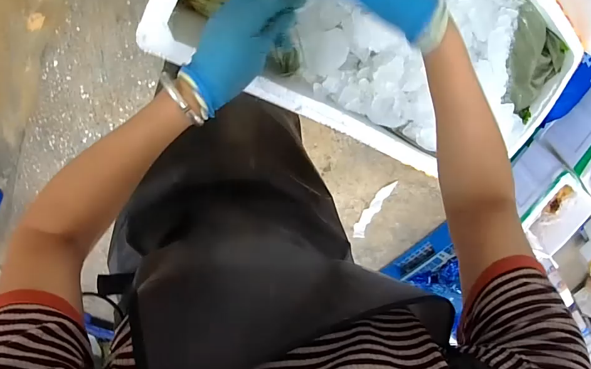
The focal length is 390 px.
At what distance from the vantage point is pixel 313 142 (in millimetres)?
1594

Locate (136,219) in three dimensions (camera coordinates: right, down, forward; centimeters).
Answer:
(-21.1, 5.0, 48.7)

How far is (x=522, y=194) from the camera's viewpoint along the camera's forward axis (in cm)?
130.7

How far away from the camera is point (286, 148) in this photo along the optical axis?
0.695 metres

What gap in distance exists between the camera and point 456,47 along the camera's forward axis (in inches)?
12.05

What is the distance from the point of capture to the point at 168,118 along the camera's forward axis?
1.137ft

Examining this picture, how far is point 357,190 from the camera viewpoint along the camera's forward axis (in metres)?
1.816

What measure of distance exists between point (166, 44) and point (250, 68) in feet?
0.480

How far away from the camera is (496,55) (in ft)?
1.775

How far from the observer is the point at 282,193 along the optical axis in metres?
0.571

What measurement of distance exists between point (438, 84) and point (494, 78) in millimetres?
293

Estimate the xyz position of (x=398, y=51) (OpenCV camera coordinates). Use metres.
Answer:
(0.145, -0.176, 0.492)

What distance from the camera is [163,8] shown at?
0.388 metres

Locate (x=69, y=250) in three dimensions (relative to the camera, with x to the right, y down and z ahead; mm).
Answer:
(-200, 66, 302)
